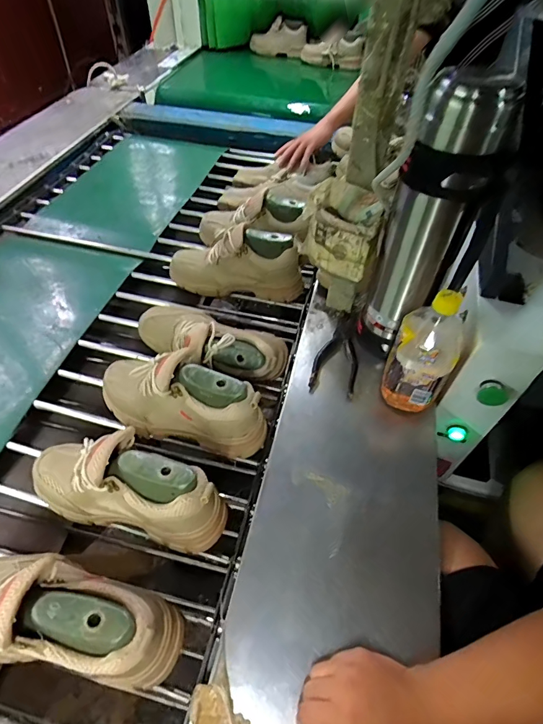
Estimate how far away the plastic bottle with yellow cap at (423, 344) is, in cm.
55.9
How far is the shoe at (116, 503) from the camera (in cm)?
50.1
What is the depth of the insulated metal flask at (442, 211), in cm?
54.1
